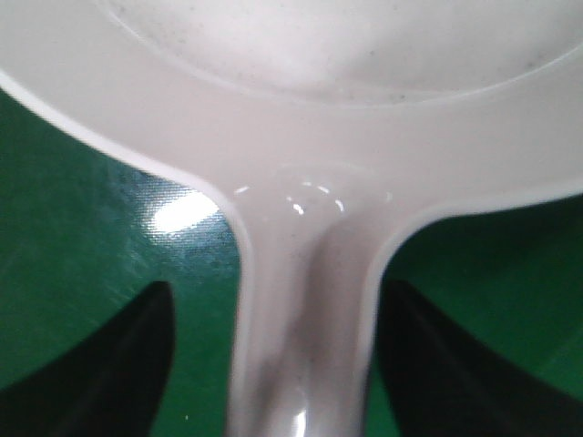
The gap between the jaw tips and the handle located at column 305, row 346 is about 2.3cm.
